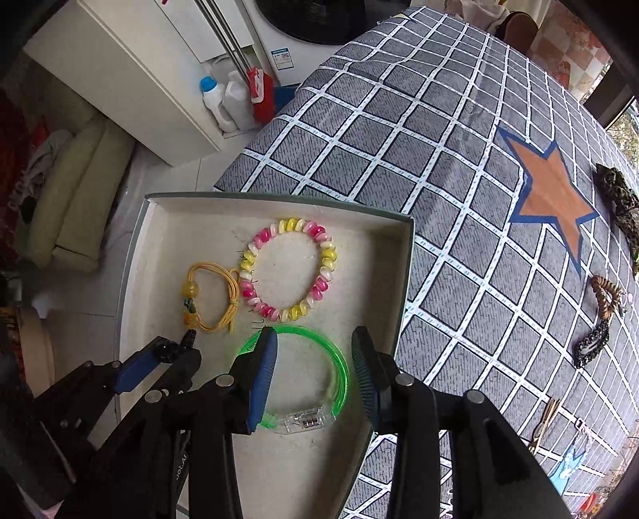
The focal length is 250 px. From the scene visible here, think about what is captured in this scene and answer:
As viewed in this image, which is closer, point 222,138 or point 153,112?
point 153,112

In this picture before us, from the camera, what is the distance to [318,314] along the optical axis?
16.1cm

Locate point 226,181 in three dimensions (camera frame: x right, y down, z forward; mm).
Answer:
(-75, -79, 193)

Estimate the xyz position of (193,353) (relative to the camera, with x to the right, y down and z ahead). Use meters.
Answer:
(-0.084, 0.057, 0.151)

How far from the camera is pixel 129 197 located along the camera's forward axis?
957 mm

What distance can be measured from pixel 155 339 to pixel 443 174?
0.26m

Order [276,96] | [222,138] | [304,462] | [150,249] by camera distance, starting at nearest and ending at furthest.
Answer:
[304,462] < [150,249] < [276,96] < [222,138]

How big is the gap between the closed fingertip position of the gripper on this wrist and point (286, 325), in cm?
3.7

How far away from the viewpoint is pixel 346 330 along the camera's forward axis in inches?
6.18

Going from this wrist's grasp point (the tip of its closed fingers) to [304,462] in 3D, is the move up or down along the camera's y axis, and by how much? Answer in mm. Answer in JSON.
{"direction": "down", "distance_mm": 108}

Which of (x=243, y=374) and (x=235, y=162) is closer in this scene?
(x=243, y=374)

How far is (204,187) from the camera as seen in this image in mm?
871

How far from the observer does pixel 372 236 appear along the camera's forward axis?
0.16 metres

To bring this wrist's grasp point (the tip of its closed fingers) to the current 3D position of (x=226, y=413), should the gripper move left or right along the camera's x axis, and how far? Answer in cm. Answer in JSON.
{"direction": "left", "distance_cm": 2.8}

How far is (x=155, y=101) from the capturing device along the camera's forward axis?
0.53 meters

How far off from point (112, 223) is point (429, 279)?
4.427 feet

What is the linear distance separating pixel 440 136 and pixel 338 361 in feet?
0.65

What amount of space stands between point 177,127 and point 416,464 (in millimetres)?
1013

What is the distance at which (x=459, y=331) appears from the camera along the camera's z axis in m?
0.15

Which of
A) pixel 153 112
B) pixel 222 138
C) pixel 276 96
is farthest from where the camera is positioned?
pixel 222 138

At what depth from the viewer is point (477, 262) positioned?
150 millimetres

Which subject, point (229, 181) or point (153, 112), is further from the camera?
point (153, 112)

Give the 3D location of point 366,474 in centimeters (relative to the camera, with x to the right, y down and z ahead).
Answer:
(4.2, 15.7, 14.0)

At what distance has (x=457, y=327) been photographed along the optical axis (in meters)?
0.15

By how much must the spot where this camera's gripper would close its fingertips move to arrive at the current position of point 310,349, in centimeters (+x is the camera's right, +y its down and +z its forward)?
(-0.3, 1.5, 3.0)

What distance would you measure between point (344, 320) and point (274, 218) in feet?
0.28

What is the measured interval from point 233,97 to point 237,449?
3.183 feet
